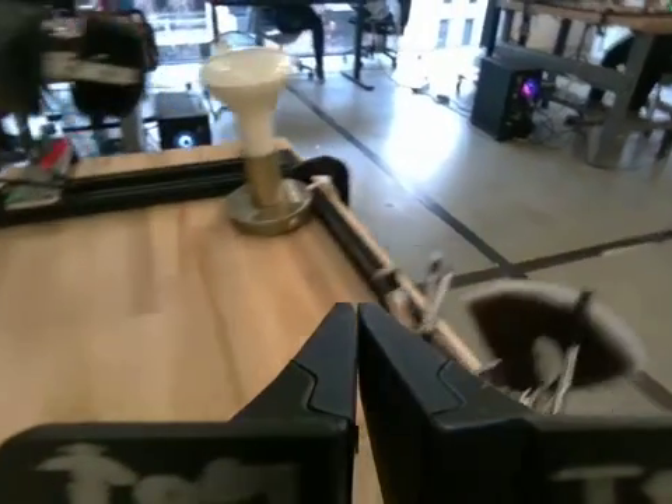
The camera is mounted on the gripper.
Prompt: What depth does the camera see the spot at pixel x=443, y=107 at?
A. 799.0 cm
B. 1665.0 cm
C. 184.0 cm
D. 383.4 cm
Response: D. 383.4 cm

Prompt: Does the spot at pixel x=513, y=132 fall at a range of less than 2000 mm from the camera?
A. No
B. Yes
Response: A. No

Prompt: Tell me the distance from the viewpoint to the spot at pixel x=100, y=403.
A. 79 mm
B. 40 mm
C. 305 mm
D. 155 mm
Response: C. 305 mm

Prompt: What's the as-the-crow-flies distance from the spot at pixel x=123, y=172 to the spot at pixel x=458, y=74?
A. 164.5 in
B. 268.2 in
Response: A. 164.5 in

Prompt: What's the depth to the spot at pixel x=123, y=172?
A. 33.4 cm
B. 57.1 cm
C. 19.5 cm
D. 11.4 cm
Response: B. 57.1 cm

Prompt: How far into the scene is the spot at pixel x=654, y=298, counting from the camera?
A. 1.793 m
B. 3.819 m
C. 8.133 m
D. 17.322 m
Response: A. 1.793 m

